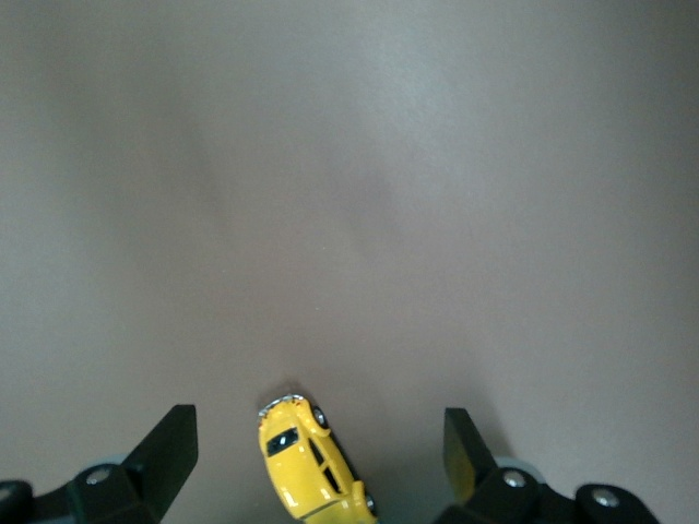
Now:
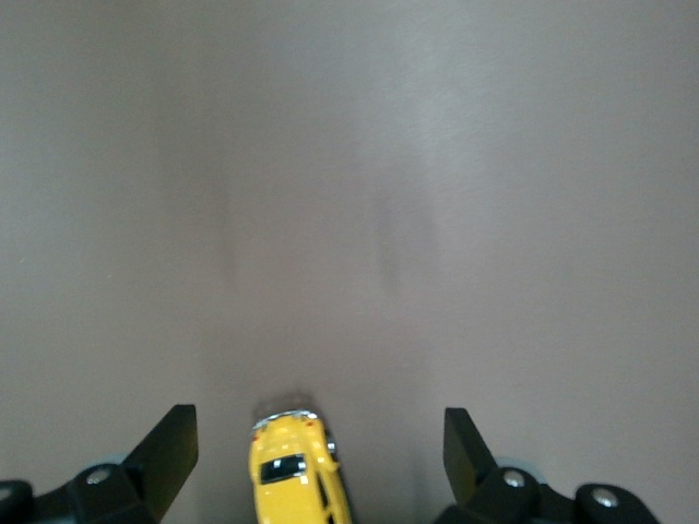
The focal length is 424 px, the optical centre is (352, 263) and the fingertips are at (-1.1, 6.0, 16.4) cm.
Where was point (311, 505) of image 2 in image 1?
[310, 465]
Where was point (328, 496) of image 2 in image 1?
[322, 455]
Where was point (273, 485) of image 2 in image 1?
[278, 455]
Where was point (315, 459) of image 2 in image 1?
[307, 429]
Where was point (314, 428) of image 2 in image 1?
[302, 406]
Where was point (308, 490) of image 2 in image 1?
[305, 454]
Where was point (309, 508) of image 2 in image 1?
[309, 467]
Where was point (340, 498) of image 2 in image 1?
[334, 455]
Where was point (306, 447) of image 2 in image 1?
[298, 421]
